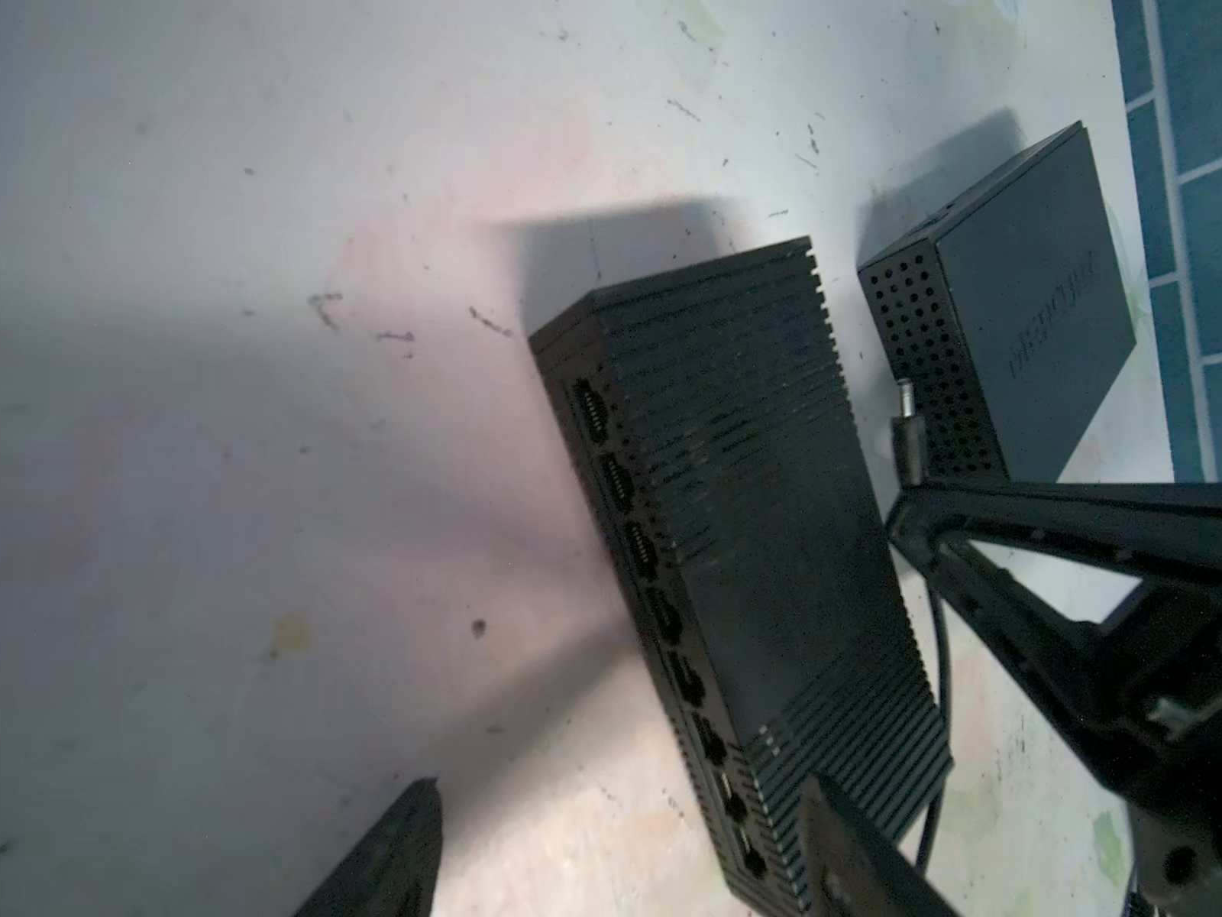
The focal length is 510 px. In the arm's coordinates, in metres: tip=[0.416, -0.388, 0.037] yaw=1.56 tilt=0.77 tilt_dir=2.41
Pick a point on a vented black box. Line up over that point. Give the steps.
Vented black box: at (690, 367)
Where the gripper would land: (557, 758)
Gap right in the picture ≈ 0.016 m
Gap up in the picture ≈ 0.077 m
Picture right, in the arm's axes = (cos(yaw), sin(yaw)) = (cos(1.56), sin(1.56)) = (0.011, 1.000)
Picture up, in the arm's axes = (-sin(yaw), cos(yaw)) = (-1.000, 0.011)
Move = gap right * picture right + gap up * picture up = 0.016 * (0.011, 1.000) + 0.077 * (-1.000, 0.011) = (-0.077, 0.017) m
Target = tip + move = (0.416, -0.388) + (-0.077, 0.017) = (0.339, -0.371) m
Length of the move = sqrt((-0.077)^2 + 0.017^2) = 0.079 m
Already lined up (within 0.02 m)? 0.079 >= 0.02, so no
